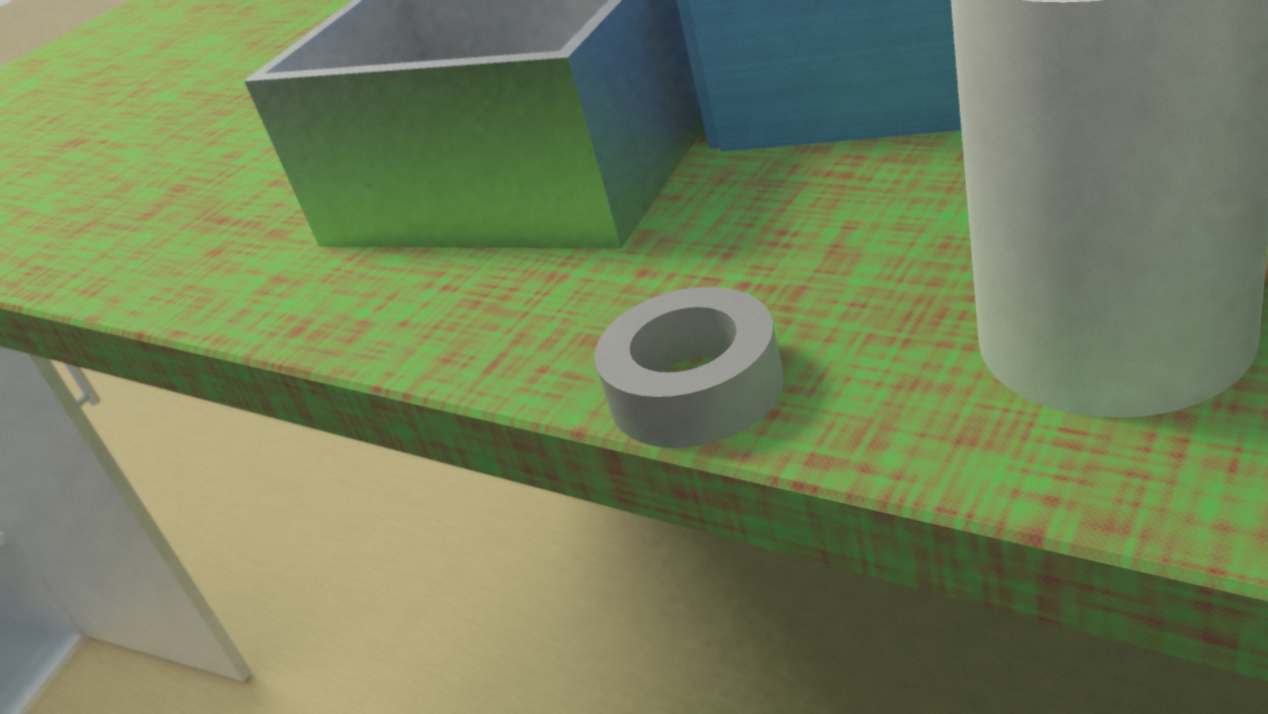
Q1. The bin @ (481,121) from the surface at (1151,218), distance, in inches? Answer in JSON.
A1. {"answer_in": 9.3}

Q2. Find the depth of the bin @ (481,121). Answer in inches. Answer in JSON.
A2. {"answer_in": 16.6}

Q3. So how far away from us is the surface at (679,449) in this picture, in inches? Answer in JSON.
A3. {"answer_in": 13.1}

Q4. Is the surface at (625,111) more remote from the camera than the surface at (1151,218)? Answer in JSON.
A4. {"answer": true}

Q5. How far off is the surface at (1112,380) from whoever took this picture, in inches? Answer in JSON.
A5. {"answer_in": 11.7}

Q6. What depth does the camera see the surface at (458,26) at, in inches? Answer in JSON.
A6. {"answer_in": 20.8}

